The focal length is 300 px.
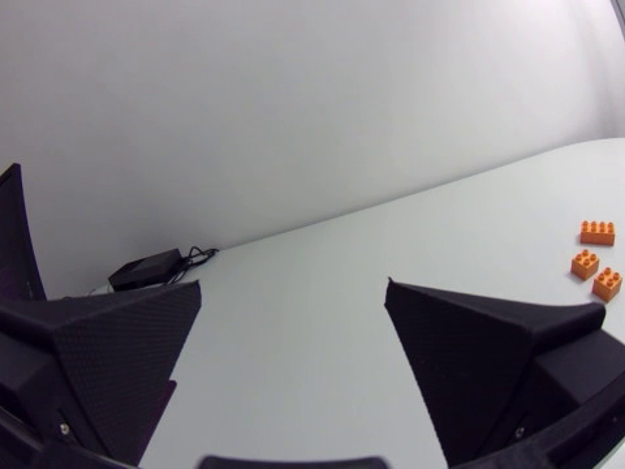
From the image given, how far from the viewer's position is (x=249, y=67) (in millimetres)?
660

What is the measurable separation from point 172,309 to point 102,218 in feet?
3.350

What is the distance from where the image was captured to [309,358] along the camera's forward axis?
33.7cm

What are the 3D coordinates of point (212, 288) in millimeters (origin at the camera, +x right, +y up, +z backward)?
(-216, -121, -616)

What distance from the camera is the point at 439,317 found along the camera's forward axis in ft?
0.256

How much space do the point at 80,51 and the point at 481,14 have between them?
49.98 inches

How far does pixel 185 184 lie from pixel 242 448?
0.725 meters

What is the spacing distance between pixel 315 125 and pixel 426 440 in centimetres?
69.9

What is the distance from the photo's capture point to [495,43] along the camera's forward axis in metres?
0.595

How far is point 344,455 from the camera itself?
0.201 meters

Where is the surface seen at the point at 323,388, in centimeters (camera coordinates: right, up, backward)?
(1.4, -16.4, -28.5)

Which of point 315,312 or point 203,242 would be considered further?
point 203,242

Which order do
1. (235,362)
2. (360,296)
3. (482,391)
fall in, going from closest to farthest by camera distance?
1. (482,391)
2. (235,362)
3. (360,296)

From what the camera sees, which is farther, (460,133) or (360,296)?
(460,133)

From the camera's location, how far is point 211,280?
26.05 inches

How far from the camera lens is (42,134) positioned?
717 millimetres

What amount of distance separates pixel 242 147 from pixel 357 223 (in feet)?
1.171

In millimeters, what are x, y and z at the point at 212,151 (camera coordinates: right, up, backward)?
(-270, 223, -750)

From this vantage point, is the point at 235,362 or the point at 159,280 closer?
the point at 235,362

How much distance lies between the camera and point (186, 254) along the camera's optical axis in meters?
0.875

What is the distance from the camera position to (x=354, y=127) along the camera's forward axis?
2.349ft

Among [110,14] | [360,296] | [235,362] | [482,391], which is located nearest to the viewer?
[482,391]

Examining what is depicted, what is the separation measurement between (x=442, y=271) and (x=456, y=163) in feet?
1.527
